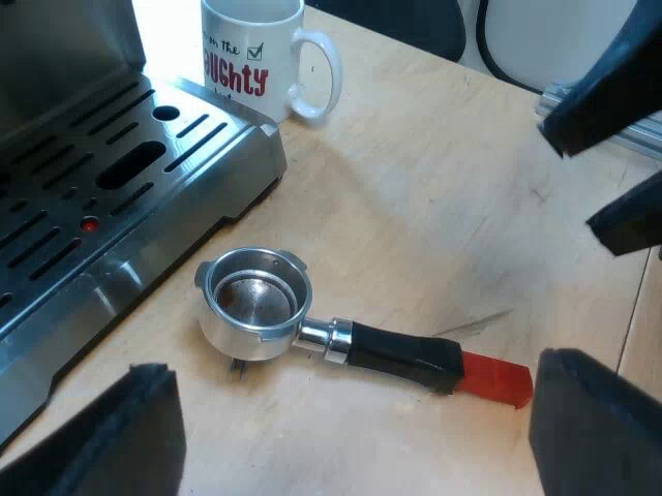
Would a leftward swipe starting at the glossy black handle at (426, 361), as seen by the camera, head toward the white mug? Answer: Yes.
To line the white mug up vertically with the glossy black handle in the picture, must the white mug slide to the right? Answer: Yes.
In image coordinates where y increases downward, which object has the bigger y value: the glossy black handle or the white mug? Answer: The glossy black handle.
